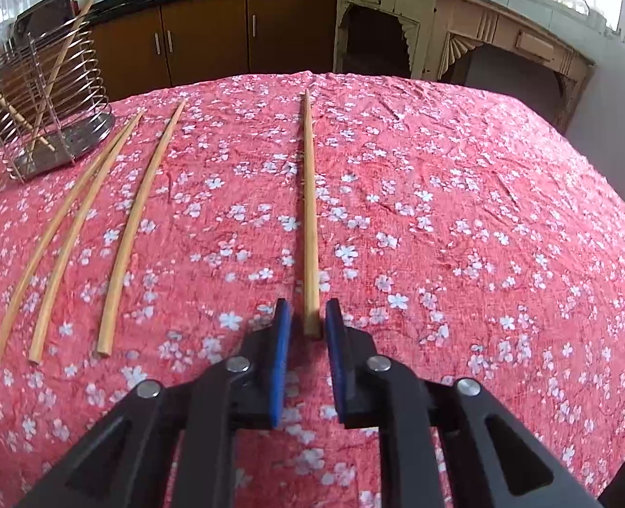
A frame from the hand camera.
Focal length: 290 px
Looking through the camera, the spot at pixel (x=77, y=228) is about fifteen centimetres away.
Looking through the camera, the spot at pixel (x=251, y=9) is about eighty-nine centimetres away.
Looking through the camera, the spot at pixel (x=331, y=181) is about nineteen centimetres away.
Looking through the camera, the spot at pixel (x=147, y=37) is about eighty-four centimetres away.
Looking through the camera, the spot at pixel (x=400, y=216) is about seventeen centimetres away.
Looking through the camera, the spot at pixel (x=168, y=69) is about ninety-nine centimetres away.
